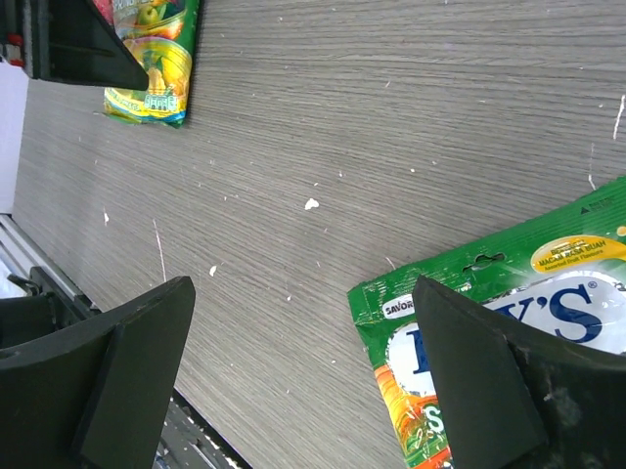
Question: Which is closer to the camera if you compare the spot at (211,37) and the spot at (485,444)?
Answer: Going with the spot at (485,444).

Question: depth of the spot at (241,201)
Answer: Somewhere near 0.28 m.

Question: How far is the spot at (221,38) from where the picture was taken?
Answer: I'd estimate 0.30 m.

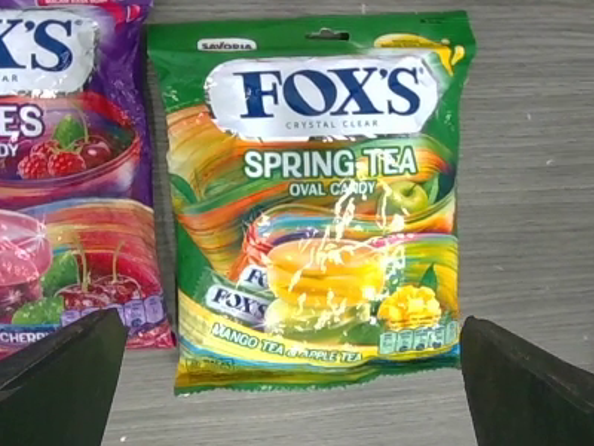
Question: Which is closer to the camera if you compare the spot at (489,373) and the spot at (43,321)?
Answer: Going with the spot at (489,373).

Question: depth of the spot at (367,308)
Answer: Somewhere near 0.25 m.

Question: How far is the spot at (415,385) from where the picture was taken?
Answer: I'd estimate 0.29 m.

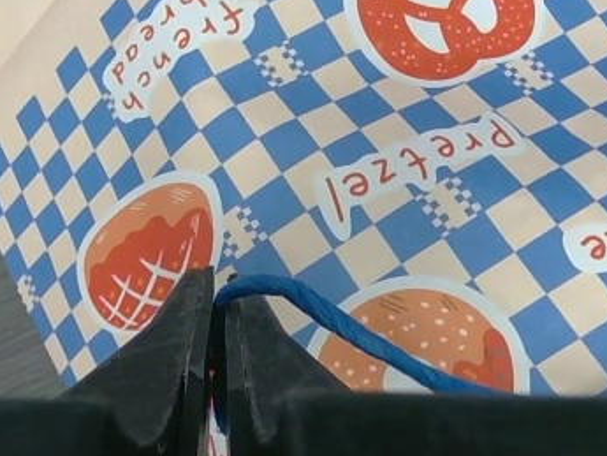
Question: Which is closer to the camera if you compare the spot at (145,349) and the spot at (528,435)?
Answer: Going with the spot at (528,435).

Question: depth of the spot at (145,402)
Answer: Somewhere near 0.08 m.

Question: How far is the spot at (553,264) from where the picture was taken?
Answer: I'd estimate 0.18 m.

